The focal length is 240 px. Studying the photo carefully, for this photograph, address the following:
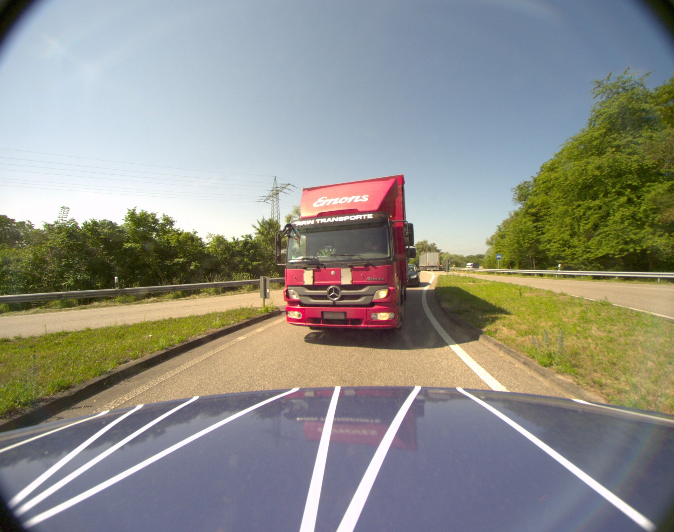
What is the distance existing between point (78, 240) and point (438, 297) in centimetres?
2089

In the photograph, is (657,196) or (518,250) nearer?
(657,196)

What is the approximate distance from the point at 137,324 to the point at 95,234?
45.9ft

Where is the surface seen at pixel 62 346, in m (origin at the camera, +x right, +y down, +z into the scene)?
(-6.02, 1.70, 5.17)

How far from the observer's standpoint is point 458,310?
749cm

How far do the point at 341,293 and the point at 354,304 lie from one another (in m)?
0.30

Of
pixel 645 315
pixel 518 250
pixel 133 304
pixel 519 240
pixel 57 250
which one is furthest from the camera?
pixel 518 250

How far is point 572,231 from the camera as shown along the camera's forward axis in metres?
23.7

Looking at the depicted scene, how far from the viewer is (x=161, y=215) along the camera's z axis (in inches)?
671

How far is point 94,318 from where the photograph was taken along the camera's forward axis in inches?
350

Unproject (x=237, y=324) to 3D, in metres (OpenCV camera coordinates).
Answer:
(-2.69, 1.49, 6.32)

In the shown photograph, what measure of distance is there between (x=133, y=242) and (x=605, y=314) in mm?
24112

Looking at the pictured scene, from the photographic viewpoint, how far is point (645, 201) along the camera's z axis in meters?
18.5

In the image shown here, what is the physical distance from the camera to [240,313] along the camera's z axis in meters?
7.68

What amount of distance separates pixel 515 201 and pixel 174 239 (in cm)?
5818

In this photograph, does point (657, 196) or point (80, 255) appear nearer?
point (80, 255)

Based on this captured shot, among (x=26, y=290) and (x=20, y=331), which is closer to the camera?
(x=20, y=331)

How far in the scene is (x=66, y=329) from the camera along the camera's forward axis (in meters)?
7.26

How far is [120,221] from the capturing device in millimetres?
15064

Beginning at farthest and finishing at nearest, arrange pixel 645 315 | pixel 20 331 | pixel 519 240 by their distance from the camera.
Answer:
1. pixel 519 240
2. pixel 20 331
3. pixel 645 315

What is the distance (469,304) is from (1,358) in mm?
11653

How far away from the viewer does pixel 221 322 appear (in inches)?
251

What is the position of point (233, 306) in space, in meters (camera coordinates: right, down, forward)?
(-4.63, 1.67, 10.48)
